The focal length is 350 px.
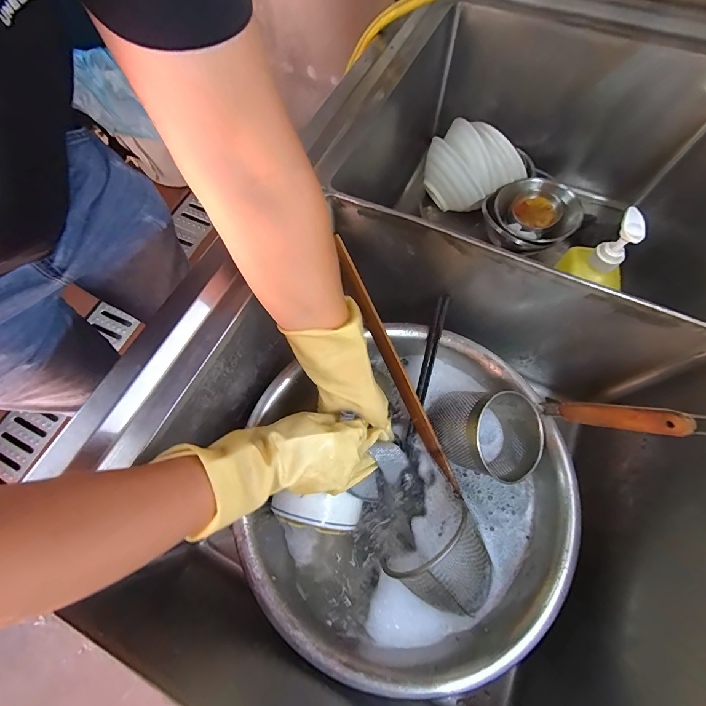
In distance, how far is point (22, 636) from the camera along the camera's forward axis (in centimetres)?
27.4

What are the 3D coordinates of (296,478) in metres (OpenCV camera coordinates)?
(-0.061, 0.135, 0.372)

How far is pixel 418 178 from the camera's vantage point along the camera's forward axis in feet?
2.780

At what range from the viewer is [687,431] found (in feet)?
1.069

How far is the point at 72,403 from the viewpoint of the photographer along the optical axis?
1.882 feet

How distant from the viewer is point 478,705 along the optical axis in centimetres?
46.9

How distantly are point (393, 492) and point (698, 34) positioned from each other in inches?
36.15

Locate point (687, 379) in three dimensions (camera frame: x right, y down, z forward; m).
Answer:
(0.416, 0.033, 0.430)

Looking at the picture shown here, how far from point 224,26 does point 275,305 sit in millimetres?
202

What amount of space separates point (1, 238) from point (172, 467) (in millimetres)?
205

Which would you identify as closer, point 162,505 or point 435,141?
point 162,505

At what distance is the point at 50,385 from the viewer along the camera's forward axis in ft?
1.726

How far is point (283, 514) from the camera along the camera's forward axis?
46.1 cm

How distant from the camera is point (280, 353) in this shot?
534 millimetres

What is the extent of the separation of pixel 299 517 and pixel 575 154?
0.950m

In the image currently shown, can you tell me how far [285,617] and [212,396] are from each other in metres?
0.265

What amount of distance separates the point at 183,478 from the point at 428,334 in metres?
0.378

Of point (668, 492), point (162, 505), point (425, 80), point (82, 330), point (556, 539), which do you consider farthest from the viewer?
point (425, 80)

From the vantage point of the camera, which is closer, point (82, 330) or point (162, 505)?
point (162, 505)

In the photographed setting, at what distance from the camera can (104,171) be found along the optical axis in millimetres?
489

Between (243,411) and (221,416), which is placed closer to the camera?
(221,416)

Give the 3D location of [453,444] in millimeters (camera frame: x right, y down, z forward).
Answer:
(138, 125, 474)

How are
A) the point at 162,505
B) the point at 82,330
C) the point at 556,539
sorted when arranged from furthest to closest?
the point at 82,330 → the point at 556,539 → the point at 162,505
